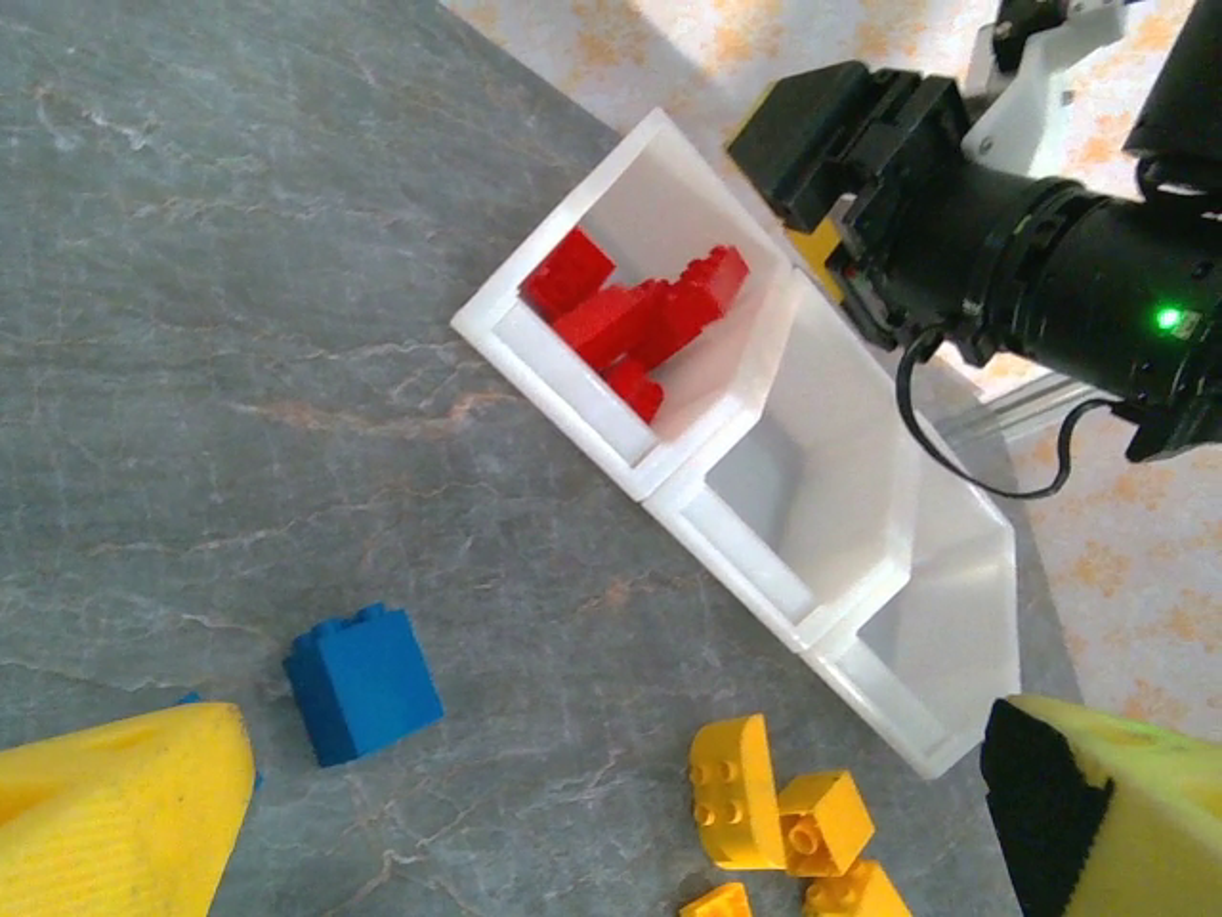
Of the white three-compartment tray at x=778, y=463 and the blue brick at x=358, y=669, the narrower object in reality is the blue brick.
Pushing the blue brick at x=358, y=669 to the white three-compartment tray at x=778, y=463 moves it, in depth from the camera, farther
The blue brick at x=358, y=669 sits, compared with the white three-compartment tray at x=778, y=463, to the left in the photo.
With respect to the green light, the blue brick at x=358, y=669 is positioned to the left in the frame.
